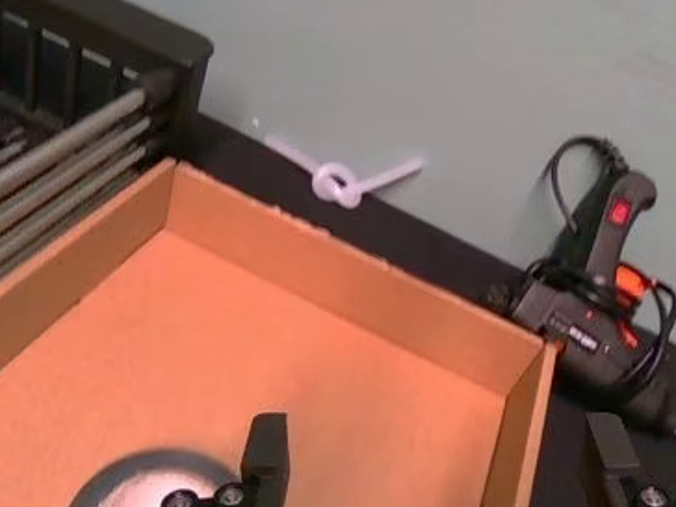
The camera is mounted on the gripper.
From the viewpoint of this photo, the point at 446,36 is 0.38 m away.
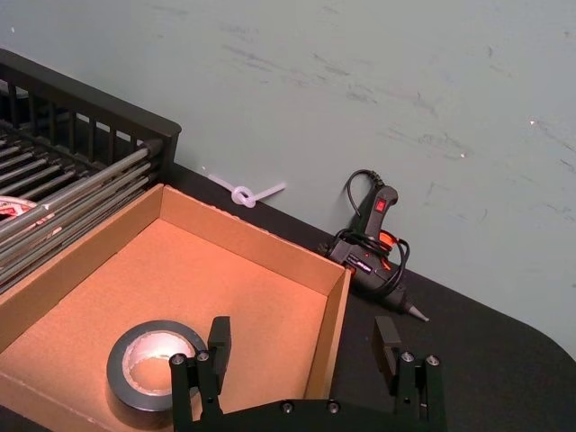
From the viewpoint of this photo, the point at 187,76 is 0.40 m away.
